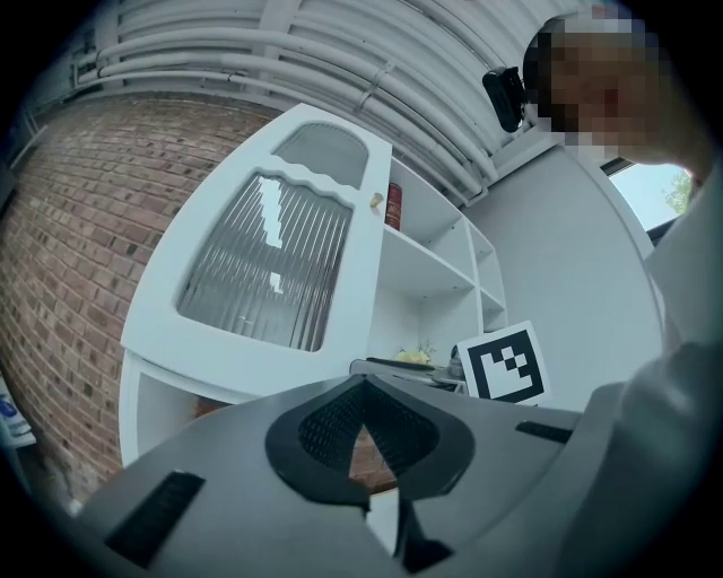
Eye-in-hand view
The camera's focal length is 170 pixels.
distance from camera to the door @ column 271, row 261 (meters)? Tell me briefly.
Answer:
Maybe 0.204m.
